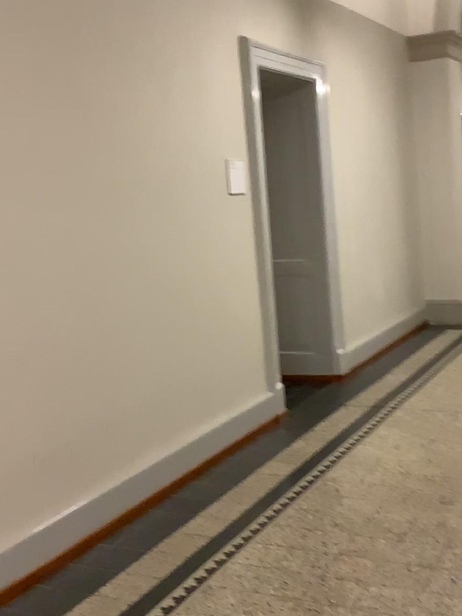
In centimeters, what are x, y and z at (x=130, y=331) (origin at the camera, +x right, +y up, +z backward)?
(-51, -12, -430)

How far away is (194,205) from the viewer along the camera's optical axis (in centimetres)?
483

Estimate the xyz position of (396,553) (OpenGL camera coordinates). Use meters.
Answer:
(0.67, -0.99, -3.43)

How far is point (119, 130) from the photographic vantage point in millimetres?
4212

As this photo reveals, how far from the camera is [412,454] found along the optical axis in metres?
4.58

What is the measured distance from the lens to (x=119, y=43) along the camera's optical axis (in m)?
4.21

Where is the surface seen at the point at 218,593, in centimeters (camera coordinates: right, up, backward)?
(-5, -107, -323)

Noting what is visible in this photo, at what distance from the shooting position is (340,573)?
10.8 feet

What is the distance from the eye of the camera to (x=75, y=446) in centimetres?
392

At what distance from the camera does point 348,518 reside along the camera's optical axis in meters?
3.82

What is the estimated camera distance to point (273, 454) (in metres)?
4.84

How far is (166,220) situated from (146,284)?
393 millimetres

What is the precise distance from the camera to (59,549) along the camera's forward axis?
3701 mm
